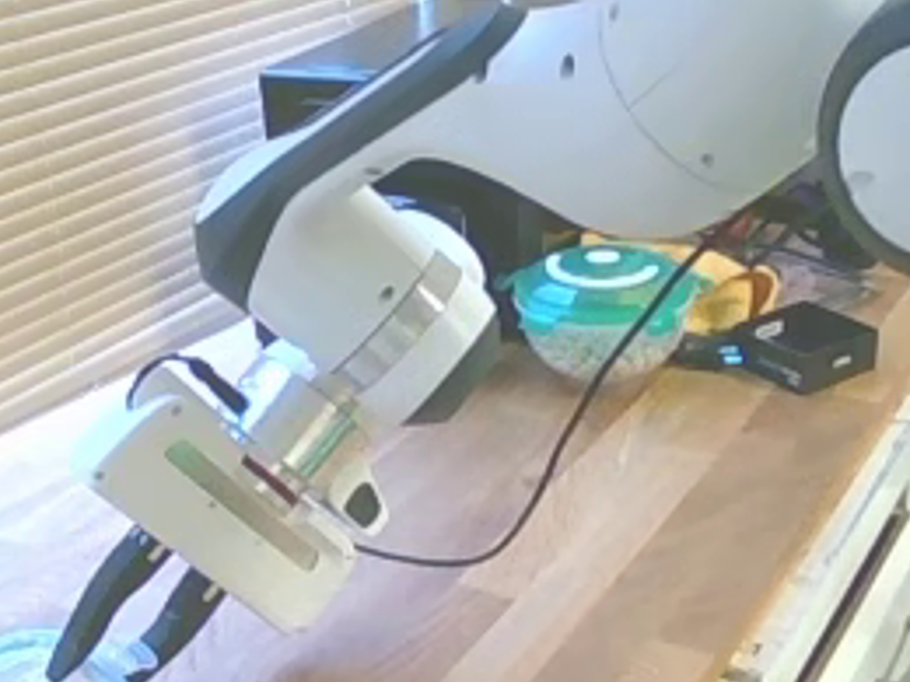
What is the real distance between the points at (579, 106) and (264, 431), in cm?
31.2
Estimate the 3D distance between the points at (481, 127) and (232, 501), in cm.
31.2
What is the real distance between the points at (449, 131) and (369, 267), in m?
0.120
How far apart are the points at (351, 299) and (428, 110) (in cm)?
13.2
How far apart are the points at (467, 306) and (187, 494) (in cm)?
20.0
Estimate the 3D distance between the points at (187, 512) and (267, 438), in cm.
6.3
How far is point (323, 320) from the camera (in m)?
0.729
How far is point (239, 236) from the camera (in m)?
0.709
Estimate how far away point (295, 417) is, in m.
0.808
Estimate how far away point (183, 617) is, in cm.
83.4
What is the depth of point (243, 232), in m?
0.708
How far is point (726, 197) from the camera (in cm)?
58.3
